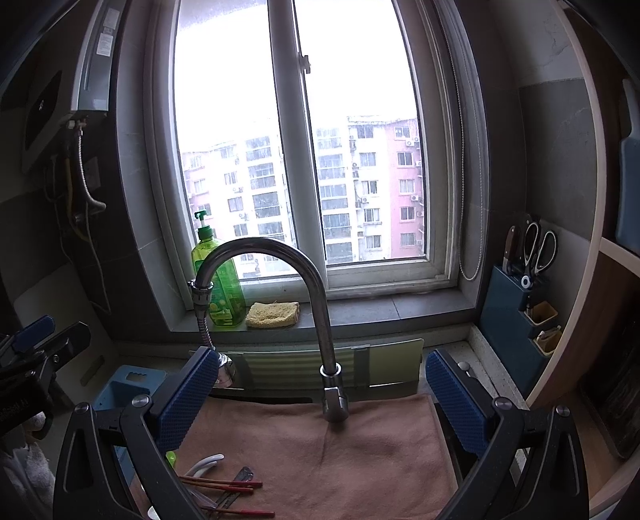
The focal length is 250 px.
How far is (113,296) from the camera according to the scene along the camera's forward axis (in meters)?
0.520

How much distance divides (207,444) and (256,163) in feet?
1.995

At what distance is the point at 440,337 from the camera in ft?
1.767

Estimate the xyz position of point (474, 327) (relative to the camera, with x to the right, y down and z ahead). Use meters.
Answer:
(0.371, 0.119, 0.512)

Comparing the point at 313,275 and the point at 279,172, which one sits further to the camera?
the point at 279,172

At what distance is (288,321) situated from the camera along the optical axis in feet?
1.817

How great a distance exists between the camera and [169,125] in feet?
1.488

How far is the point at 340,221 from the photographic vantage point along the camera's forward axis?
2.046 feet

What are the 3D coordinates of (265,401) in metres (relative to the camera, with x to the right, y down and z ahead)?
(-0.116, 0.254, 0.457)

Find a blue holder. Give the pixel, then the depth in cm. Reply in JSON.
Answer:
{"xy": [516, 315], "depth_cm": 36.0}

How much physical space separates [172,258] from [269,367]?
412mm

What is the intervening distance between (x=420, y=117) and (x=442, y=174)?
0.158 metres

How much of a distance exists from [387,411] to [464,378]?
353 mm

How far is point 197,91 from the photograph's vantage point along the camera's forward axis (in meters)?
0.442

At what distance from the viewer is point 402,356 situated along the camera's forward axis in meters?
0.442

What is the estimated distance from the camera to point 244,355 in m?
0.454

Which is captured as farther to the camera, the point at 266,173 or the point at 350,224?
the point at 350,224

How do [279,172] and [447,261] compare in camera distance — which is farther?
[447,261]
